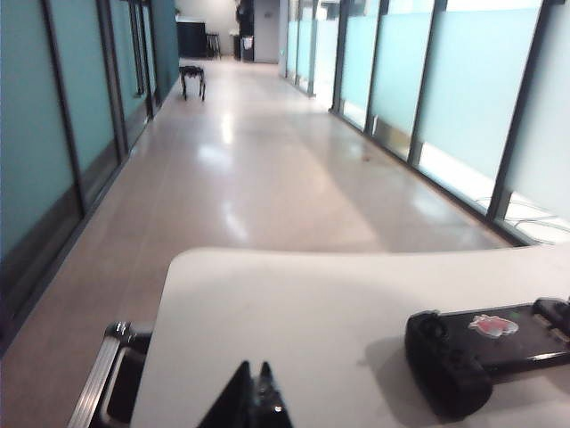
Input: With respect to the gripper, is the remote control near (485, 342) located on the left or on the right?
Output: Relative to the gripper, the remote control near (485, 342) is on the right.
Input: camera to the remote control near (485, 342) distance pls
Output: In camera coordinates, the remote control near (485, 342) has a depth of 0.416 m.
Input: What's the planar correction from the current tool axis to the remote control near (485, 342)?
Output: Aligning the claw with the remote control near (485, 342) in the end effector's frame takes 0.205 m to the right and 0.237 m down.
